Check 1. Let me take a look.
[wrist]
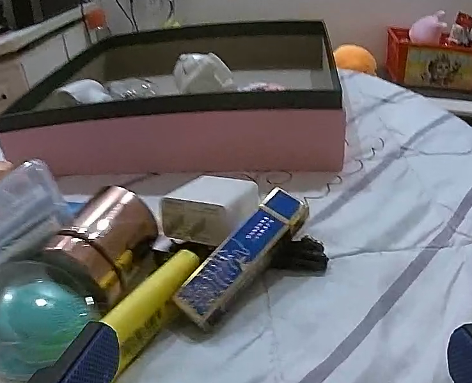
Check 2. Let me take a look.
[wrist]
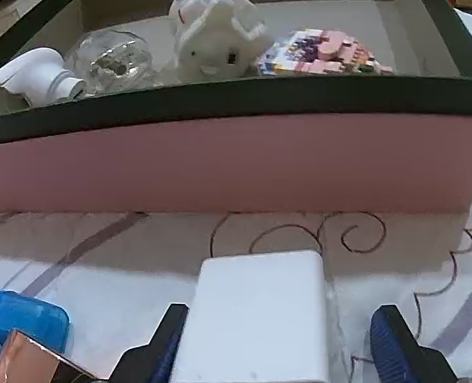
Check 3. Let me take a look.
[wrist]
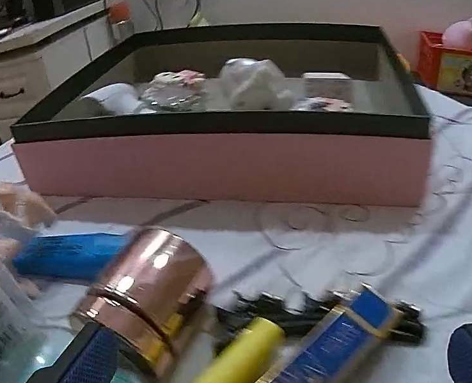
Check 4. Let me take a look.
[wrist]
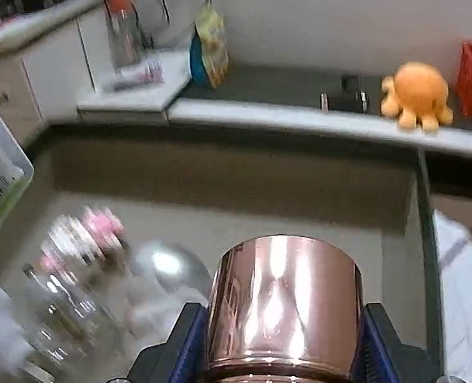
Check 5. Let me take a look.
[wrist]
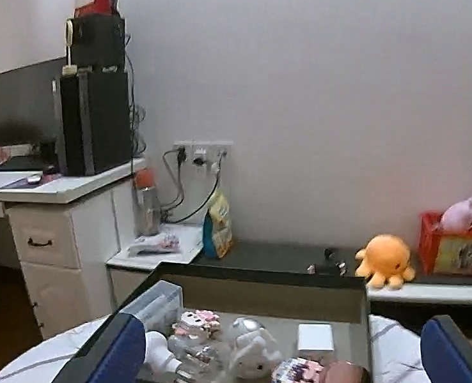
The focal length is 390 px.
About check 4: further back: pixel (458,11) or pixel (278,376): Pixel (458,11).
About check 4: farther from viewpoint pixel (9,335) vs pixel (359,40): Pixel (359,40).
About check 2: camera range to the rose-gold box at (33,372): 8.6 cm.
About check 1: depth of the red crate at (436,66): 110.7 cm.
